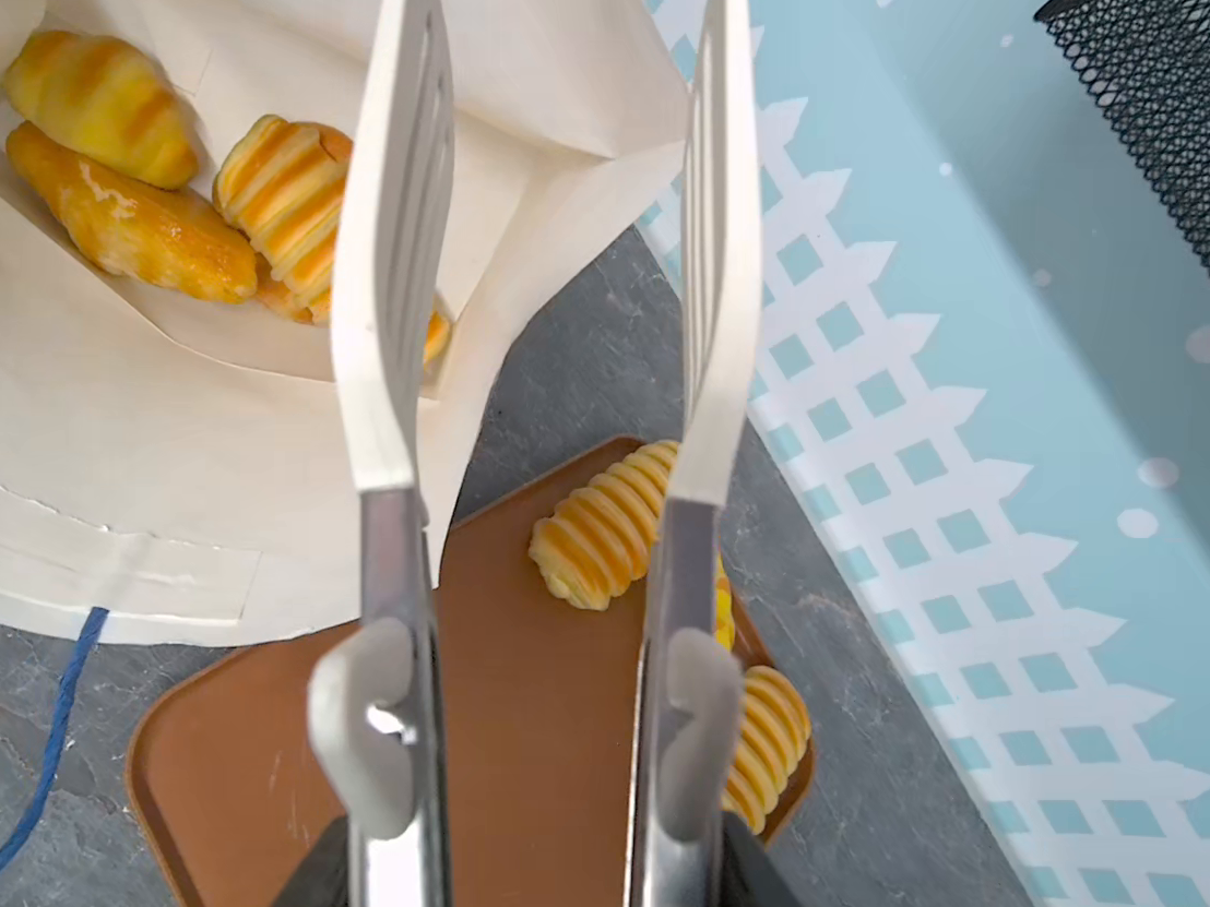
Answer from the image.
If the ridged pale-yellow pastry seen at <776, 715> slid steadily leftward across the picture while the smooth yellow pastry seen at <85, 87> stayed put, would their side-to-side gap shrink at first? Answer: yes
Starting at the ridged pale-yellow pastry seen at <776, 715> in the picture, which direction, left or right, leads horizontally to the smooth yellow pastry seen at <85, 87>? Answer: left
